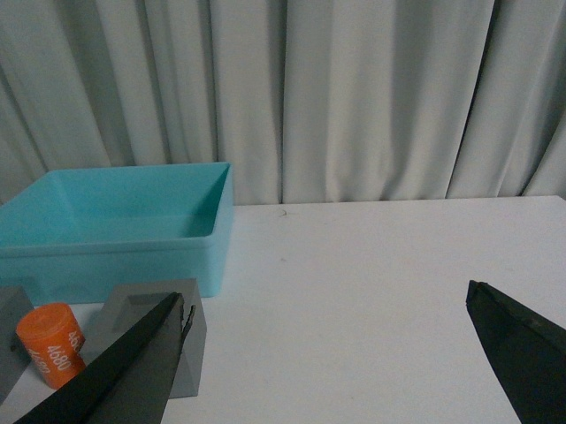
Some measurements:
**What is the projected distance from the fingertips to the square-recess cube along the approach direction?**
Estimated 5.5 inches.

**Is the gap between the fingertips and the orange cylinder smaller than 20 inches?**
Yes.

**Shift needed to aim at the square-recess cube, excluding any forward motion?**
Needs 3.8 inches to the left and 8.3 inches down to point at the square-recess cube.

